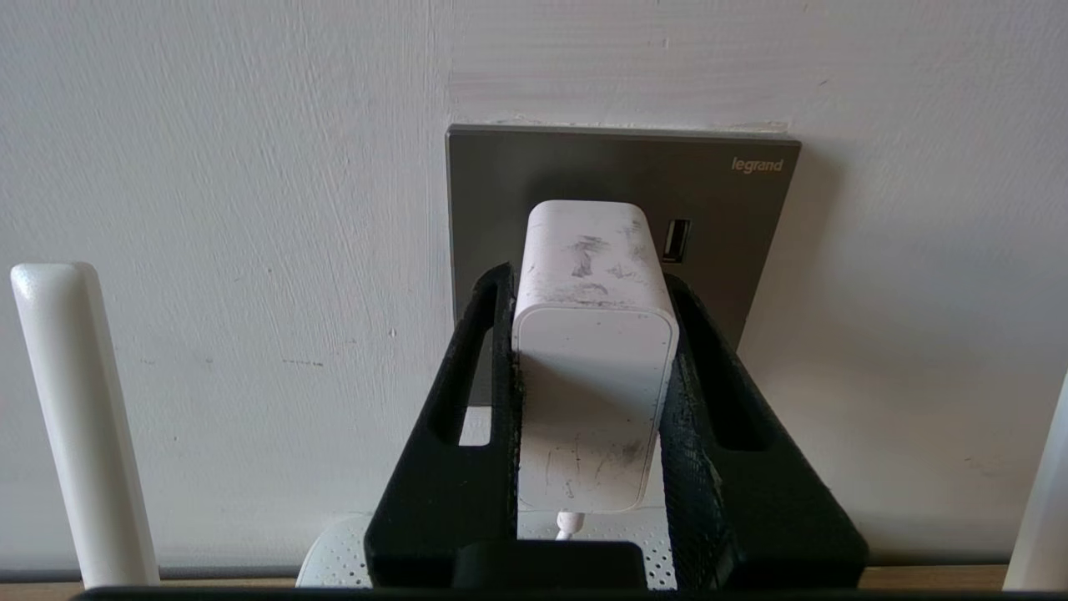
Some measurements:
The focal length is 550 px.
(1) To pick up the adapter, how wide is it across?
A) 54 millimeters B) 29 millimeters C) 103 millimeters
Solution: B) 29 millimeters
(2) What depth would a depth sensor at the camera report for the socket?
A) 291 millimeters B) 143 millimeters C) 34 millimeters D) 70 millimeters
Solution: B) 143 millimeters
(3) What is the true 3D distance from the adapter to the socket?
A) 32 millimeters B) 66 millimeters
Solution: B) 66 millimeters
(4) Could you tell me how long the adapter is in the real world?
A) 39 millimeters B) 72 millimeters
Solution: B) 72 millimeters
